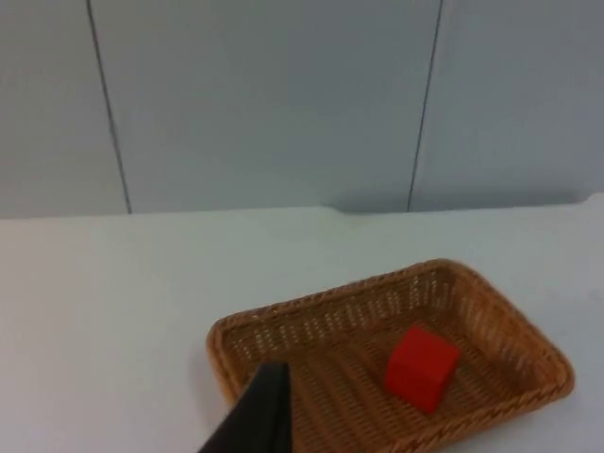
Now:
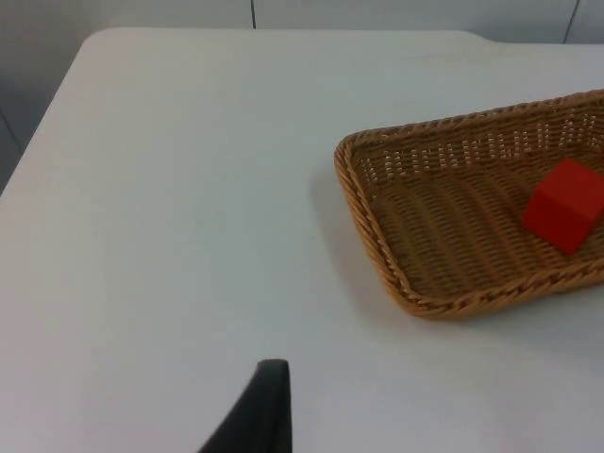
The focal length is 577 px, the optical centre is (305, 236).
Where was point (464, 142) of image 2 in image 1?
[327, 315]
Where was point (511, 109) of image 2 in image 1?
[362, 283]
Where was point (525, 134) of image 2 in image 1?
[377, 303]
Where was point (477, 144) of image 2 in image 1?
[338, 316]
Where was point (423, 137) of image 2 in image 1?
[289, 314]
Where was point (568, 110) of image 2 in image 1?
[412, 279]
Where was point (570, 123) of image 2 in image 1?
[415, 289]
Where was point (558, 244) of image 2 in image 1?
[418, 405]
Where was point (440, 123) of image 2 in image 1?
[302, 300]
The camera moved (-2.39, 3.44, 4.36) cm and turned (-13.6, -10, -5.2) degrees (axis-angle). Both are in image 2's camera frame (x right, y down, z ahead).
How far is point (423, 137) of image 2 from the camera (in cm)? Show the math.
Same point in image 1: (289, 314)
Lens distortion: small
Corrected for the turn = (289, 314) rotated by (13.6, 10, 5.2) degrees = (390, 179)
Parallax in y = 179 - 137 = 42 px
Pixels from centre = 179 - 236 = -57 px
Depth = (focal length * move down - pixels from centre * move ahead) / parallax = (577 * 3.44 - (-57) * 4.36) / 42 = (1984.88 - (-248.52)) / 42 = 2233.4 / 42 = 53.2 cm
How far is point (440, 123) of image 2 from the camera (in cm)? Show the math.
Same point in image 1: (302, 300)
Lens distortion: small
Corrected for the turn = (302, 300) rotated by (13.6, 10, 5.2) degrees = (404, 166)
Parallax in y = 166 - 123 = 43 px
Pixels from centre = 166 - 236 = -70 px
Depth = (focal length * move down - pixels from centre * move ahead) / parallax = (577 * 3.44 - (-70) * 4.36) / 43 = (1984.88 - (-305.2)) / 43 = 2290.08 / 43 = 53.3 cm
